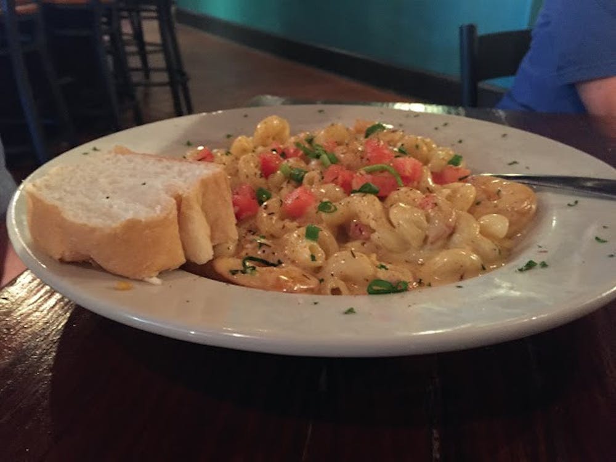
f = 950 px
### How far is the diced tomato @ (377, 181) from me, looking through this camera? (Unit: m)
Roughly 0.487 m from the viewpoint.

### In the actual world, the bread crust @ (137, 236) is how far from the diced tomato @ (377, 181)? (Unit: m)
Just about 0.149 m.

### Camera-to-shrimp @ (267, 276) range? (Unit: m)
0.401 m from the camera.

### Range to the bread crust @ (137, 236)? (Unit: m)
That's 0.384 m.

